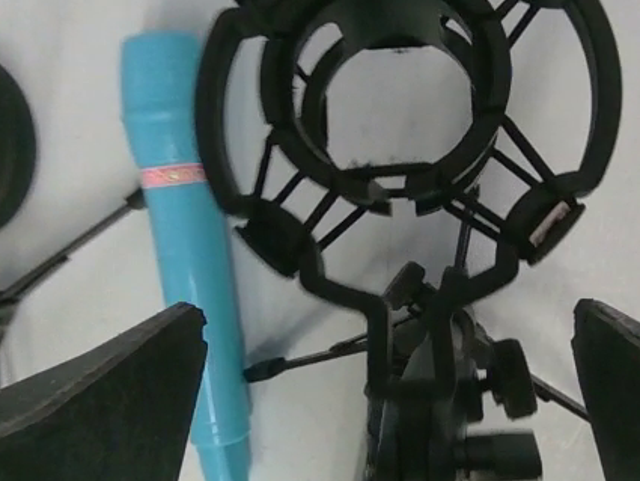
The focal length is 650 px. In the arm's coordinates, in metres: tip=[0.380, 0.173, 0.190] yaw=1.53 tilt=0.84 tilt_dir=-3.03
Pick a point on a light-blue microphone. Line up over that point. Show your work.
Light-blue microphone: at (160, 53)
Spot straight below the gripper: (387, 312)
Gap right in the image ≈ -0.127 m
Gap up in the image ≈ 0.091 m
Image right, in the arm's axes = (cos(yaw), sin(yaw)) = (cos(1.53), sin(1.53)) = (0.041, 0.999)
Image up, in the arm's axes = (-sin(yaw), cos(yaw)) = (-0.999, 0.041)
Move = gap right × image right + gap up × image up = -0.127 × (0.041, 0.999) + 0.091 × (-0.999, 0.041) = (-0.096, -0.123) m
Goal = tip + move = (0.380, 0.173) + (-0.096, -0.123) = (0.284, 0.050) m
Distance to move = √((-0.096)² + (-0.123)²) = 0.156 m
Lined up before the move (within 0.02 m)? 0.156 ≥ 0.02, so no
